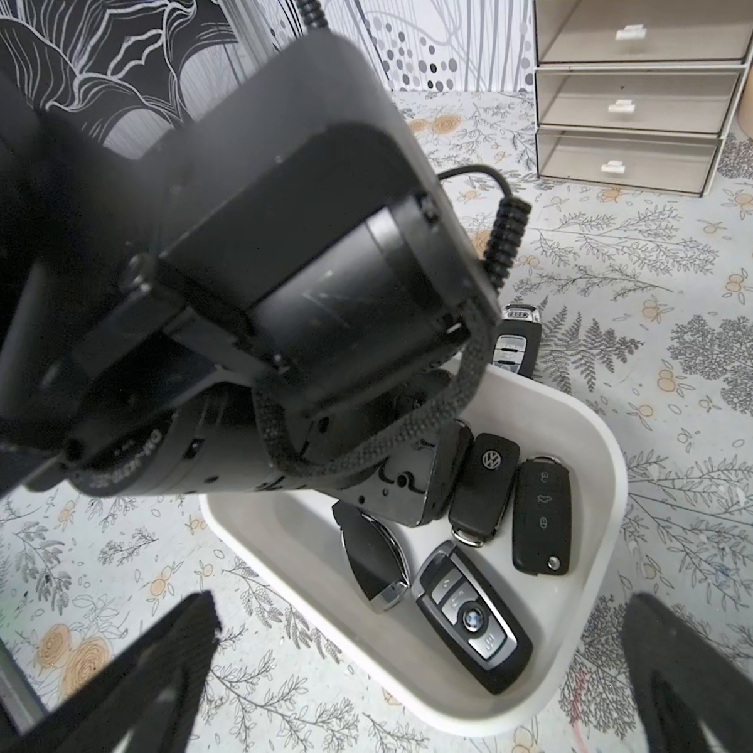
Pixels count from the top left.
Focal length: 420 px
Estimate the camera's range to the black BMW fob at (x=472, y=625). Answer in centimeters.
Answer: 23.5cm
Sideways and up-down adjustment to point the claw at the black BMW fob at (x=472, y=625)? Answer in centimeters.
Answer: 2.9cm right; 13.3cm down
